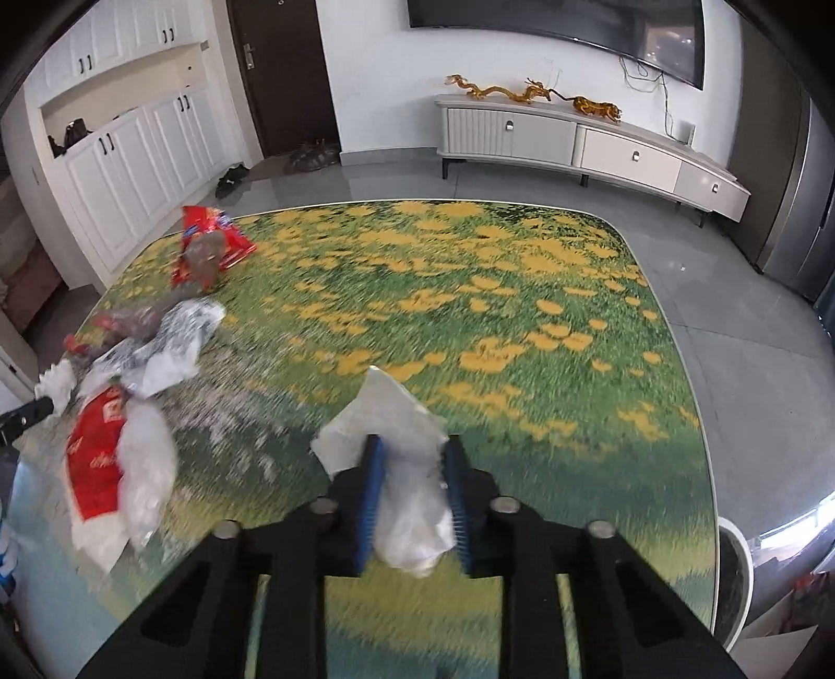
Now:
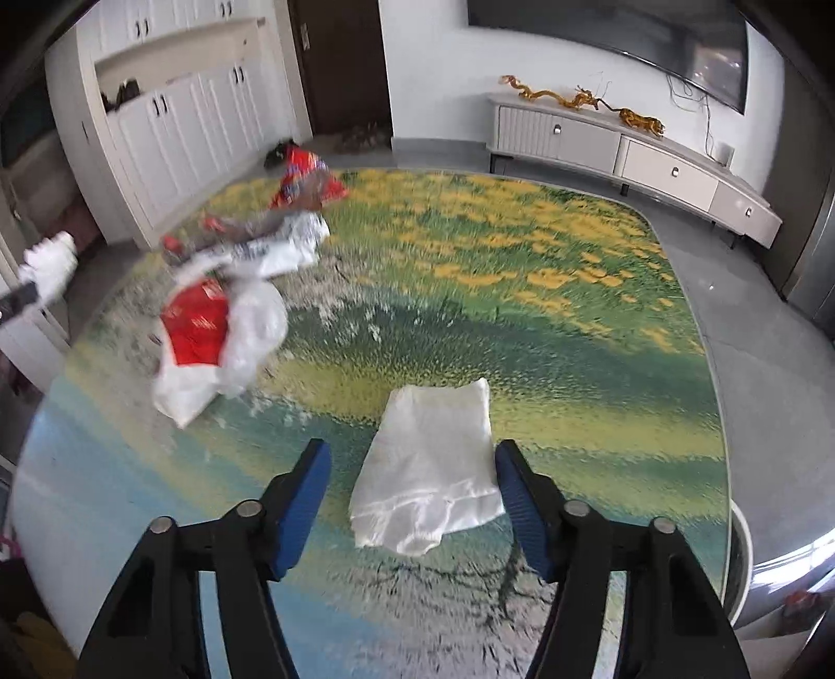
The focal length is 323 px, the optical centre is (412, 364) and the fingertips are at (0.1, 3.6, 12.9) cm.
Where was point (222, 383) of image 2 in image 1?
[129, 532]
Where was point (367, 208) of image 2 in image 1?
[271, 270]
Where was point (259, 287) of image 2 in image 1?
[142, 415]
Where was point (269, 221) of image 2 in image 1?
[153, 319]
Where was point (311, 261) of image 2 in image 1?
[192, 374]
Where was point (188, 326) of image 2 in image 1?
[88, 468]
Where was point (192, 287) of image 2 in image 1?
[94, 406]
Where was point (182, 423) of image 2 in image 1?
[109, 570]
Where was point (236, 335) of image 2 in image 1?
[126, 481]
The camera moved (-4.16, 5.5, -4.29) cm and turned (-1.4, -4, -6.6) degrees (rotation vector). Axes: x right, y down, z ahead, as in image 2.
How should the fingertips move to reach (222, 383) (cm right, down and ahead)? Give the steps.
Match in image 1: (129, 532)
Lens distortion: too large to triangulate
Depth: about 15.2 cm
Right of the camera: about -10.2 cm
Down from the camera: about 1.0 cm
From the fingertips = (right, down, depth) - fingertips = (-10.2, 1.0, 15.2) - (0.1, 3.6, 12.9) = (-10.3, -2.6, 2.3) cm
Would the fingertips close on that exact spot? no
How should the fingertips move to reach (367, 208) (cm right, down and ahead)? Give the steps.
Match in image 1: (271, 270)
Lens distortion: too large to triangulate
Depth: about 27.6 cm
Right of the camera: about -4.2 cm
Down from the camera: about -14.6 cm
From the fingertips = (right, down, depth) - fingertips = (-4.2, -14.6, 27.6) - (0.1, 3.6, 12.9) = (-4.3, -18.2, 14.7) cm
Would the fingertips close on that exact spot? no
